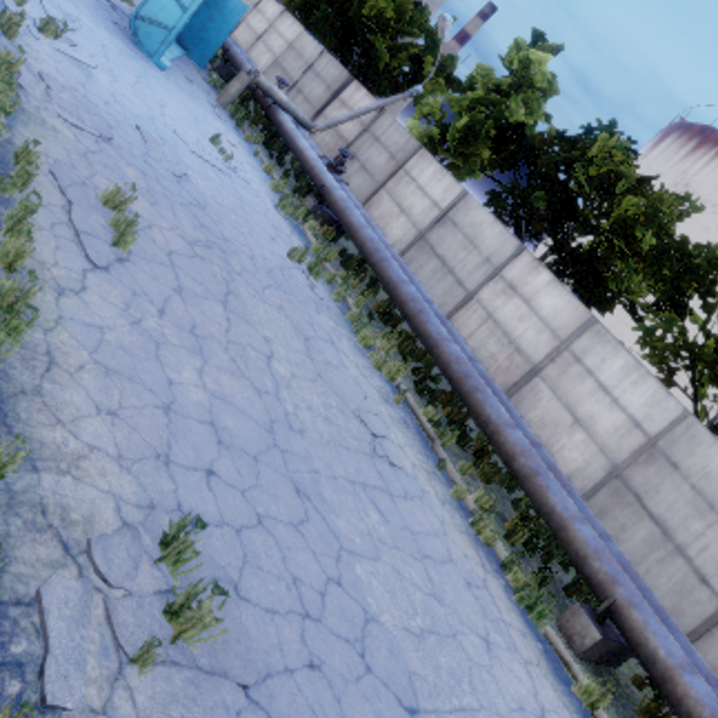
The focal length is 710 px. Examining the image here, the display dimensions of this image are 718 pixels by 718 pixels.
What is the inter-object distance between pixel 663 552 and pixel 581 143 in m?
13.6

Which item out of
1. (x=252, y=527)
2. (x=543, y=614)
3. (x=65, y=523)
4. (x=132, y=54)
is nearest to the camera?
(x=65, y=523)

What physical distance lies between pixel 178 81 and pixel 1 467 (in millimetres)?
17623

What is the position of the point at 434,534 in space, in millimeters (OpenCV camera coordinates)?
(1022, 2349, 10717)

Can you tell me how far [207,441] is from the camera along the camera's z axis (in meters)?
7.56

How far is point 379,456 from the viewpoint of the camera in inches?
437

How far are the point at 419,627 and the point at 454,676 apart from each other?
569 millimetres

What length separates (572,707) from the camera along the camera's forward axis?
10.3 metres

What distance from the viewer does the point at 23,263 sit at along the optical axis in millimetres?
6607

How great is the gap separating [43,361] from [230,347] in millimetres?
3496

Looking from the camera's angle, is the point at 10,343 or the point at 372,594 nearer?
the point at 10,343

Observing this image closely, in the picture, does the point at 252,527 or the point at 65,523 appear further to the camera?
the point at 252,527

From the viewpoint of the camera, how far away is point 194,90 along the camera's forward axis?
67.9ft

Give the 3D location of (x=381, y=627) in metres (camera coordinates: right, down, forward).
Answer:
(0.19, 2.61, 7.83)

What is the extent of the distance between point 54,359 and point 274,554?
2.76 m

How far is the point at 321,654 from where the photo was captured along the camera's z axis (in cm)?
672

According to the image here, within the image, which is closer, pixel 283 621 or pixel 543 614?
pixel 283 621

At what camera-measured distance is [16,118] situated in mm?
9185

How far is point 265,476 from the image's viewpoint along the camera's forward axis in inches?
316

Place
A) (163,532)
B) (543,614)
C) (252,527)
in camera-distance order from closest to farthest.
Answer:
1. (163,532)
2. (252,527)
3. (543,614)

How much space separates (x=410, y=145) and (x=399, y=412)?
12056mm

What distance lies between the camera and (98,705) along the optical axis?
4604mm

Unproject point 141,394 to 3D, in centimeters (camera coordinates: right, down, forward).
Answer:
(-218, 31, 714)
